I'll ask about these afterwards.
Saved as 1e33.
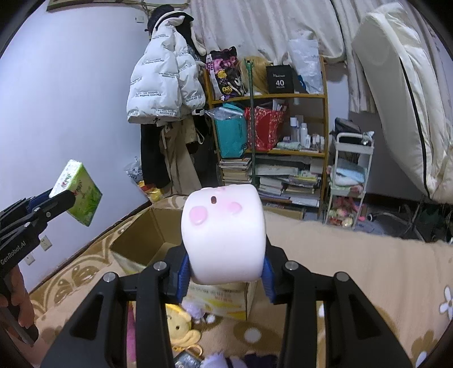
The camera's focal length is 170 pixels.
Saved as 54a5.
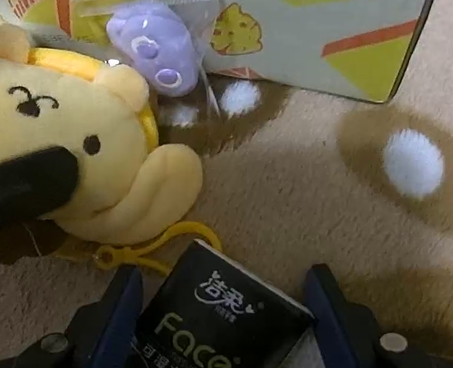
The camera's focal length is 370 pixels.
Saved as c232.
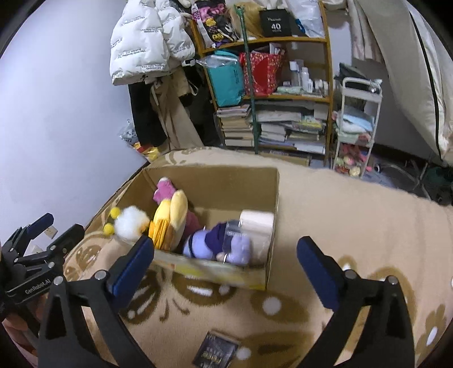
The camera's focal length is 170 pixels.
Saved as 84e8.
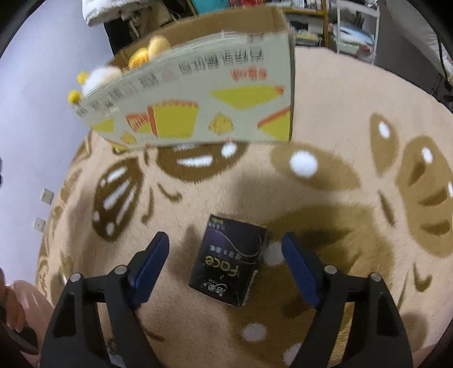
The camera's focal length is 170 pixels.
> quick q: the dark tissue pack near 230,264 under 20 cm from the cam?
Yes.
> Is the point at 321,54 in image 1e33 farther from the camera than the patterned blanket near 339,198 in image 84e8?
Yes.
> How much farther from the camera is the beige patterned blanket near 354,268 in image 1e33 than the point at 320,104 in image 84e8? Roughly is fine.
8 cm.
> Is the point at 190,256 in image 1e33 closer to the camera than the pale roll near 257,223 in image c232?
Yes.
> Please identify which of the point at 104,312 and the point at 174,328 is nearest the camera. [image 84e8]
The point at 174,328.
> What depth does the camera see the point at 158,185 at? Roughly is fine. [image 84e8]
About 19 cm.
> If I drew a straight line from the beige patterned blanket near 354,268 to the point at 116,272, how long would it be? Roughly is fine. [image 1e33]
About 54 cm.
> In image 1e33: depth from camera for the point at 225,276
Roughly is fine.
About 9 cm.
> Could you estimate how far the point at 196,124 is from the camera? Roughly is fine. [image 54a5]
About 15 cm.
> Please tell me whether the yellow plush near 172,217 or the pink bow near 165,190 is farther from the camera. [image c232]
The pink bow.
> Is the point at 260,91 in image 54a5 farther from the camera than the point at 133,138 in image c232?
No.
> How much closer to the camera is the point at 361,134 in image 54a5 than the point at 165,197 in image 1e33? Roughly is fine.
107 cm.
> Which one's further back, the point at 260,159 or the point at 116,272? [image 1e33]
The point at 260,159.
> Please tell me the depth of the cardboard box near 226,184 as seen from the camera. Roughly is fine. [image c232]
About 28 cm.
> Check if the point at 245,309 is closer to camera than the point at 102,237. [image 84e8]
Yes.
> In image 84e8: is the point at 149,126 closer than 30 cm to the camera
Yes.
